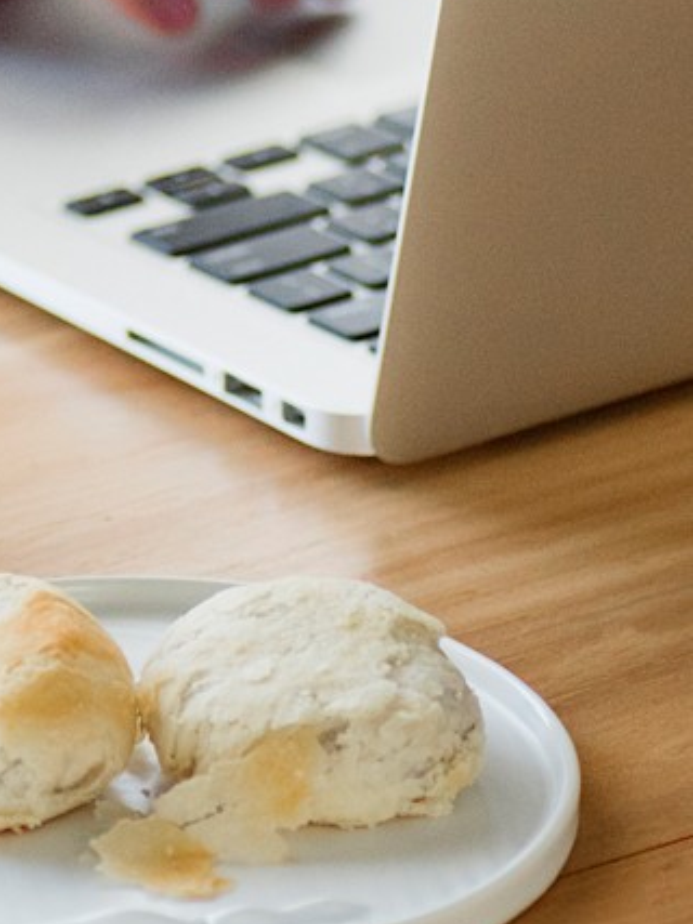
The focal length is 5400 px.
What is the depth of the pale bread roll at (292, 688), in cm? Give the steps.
Endpoints: (142, 703), (480, 705)
Physical span ≈ 5.6 cm
Span in pixels = √((480 − 142)² + (705 − 703)²) = 338 px
Distance = focal length × physical span / span in pixels = 5400 × 5.6 / 338 = 89.5 cm
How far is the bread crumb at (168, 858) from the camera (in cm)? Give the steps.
Endpoints: (95, 838), (228, 887)
Physical span ≈ 2.3 cm
Span in pixels = √((228 − 95)² + (887 − 838)²) = 142 px
Distance = focal length × physical span / span in pixels = 5400 × 2.3 / 142 = 87.5 cm
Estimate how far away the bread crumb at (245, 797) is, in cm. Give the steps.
Endpoints: (161, 820), (315, 735)
Physical span ≈ 2.9 cm
Span in pixels = √((315 − 161)² + (820 − 735)²) = 176 px
Distance = focal length × physical span / span in pixels = 5400 × 2.9 / 176 = 89.0 cm
